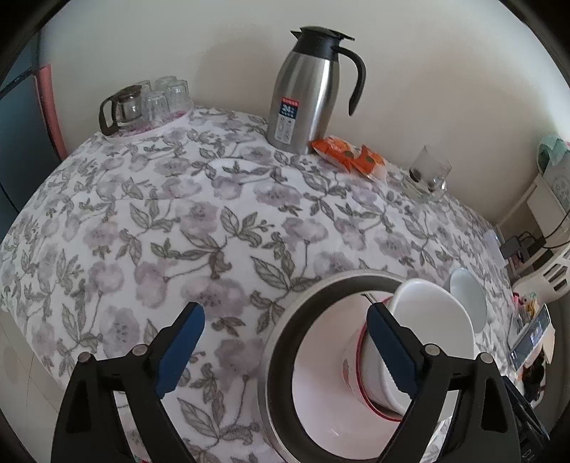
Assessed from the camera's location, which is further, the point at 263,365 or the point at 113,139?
the point at 113,139

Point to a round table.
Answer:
(221,228)

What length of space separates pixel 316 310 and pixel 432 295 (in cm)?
10.6

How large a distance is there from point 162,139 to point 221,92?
0.235 metres

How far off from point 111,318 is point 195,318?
210mm

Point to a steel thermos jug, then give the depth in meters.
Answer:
[306,89], 0.322 meters

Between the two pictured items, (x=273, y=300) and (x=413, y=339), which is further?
(x=273, y=300)

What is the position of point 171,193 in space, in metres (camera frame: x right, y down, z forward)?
(-0.180, -0.082, 0.312)

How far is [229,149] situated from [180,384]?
1.334 feet

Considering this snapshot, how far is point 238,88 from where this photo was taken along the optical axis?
472mm

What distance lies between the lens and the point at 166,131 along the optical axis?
0.417 metres

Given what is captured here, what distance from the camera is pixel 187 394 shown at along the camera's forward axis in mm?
175

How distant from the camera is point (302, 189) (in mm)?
369

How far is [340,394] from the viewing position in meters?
0.155

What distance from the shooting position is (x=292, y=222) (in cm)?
32.4

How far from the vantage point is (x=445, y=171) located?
347 mm

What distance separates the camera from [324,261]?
0.297 meters

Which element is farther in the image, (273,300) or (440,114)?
(440,114)

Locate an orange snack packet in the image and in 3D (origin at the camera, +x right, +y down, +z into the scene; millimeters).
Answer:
[347,157], at (128, -177, 402)

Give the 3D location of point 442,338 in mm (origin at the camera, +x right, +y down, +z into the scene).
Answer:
(144, 85, 147)

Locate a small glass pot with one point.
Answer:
[129,108]
